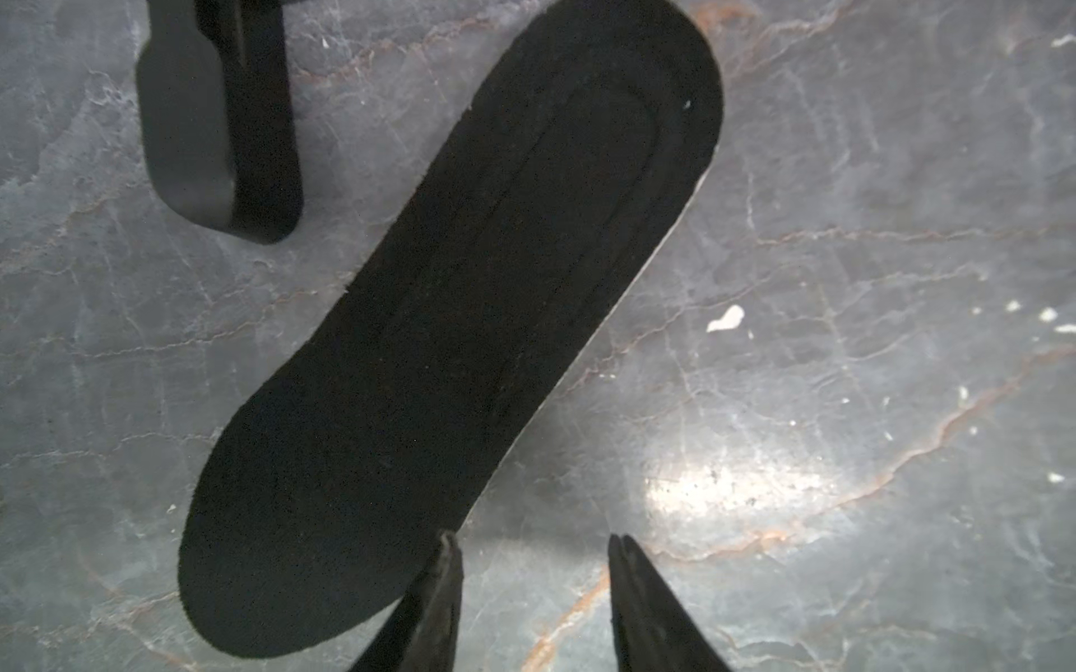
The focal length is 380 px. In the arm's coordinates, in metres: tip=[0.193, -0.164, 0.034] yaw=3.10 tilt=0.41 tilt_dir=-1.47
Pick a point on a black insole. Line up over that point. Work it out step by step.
Black insole: pixel (442, 349)
Going straight down, the gripper lands at: (540, 495)
Offset right in the image ≈ -0.032 m
Offset up in the image ≈ 0.046 m
Image right, in the arm's axes = (cos(yaw), sin(yaw)) = (cos(3.10), sin(3.10)) = (-0.999, 0.042)
Image up, in the arm's axes = (-sin(yaw), cos(yaw)) = (-0.042, -0.999)
Move = offset right * image right + offset up * image up = -0.032 * (-0.999, 0.042) + 0.046 * (-0.042, -0.999) = (0.030, -0.047) m
New position = tip + move = (0.193, -0.164) + (0.030, -0.047) = (0.223, -0.211) m
Distance to move = sqrt(0.030^2 + (-0.047)^2) = 0.056 m
Lined up before the move (within 0.02 m)? 0.056 >= 0.02, so no
